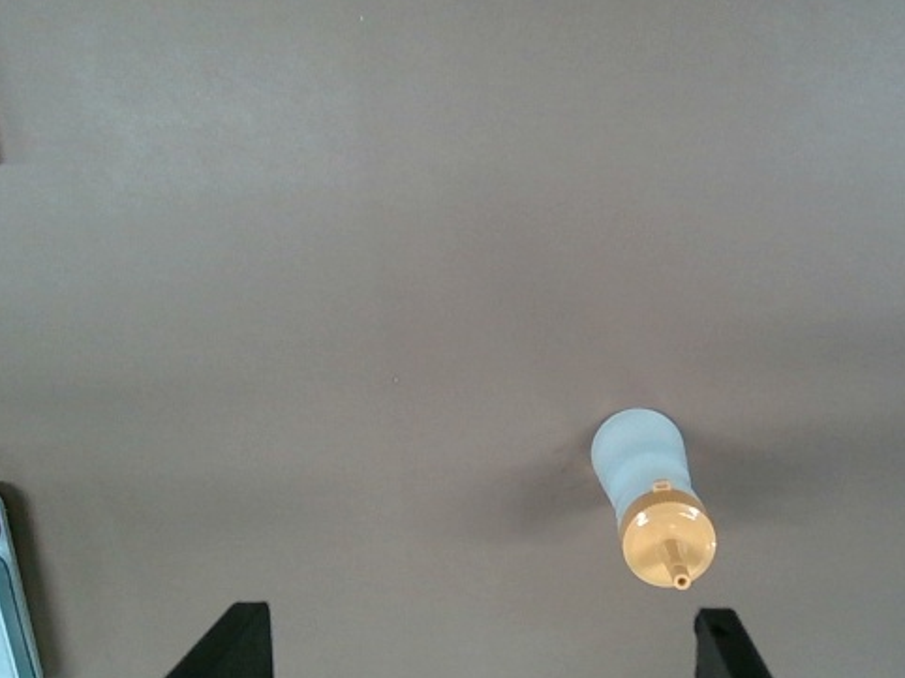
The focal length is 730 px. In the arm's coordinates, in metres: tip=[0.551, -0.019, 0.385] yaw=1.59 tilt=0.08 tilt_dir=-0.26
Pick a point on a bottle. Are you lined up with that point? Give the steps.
Bottle: at (650, 498)
Going straight down, the gripper lands at: (528, 339)
Gap right in the image ≈ 0.072 m
Gap up in the image ≈ -0.069 m
Image right, in the arm's axes = (cos(yaw), sin(yaw)) = (cos(1.59), sin(1.59)) = (-0.019, 1.000)
Image up, in the arm's axes = (-sin(yaw), cos(yaw)) = (-1.000, -0.019)
Move = gap right * image right + gap up * image up = 0.072 * (-0.019, 1.000) + (-0.069) * (-1.000, -0.019) = (0.068, 0.073) m
Target = tip + move = (0.551, -0.019) + (0.068, 0.073) = (0.619, 0.054) m
Length of the move = sqrt(0.068^2 + 0.073^2) = 0.100 m
Lined up (within 0.02 m)? 0.100 >= 0.02, so no
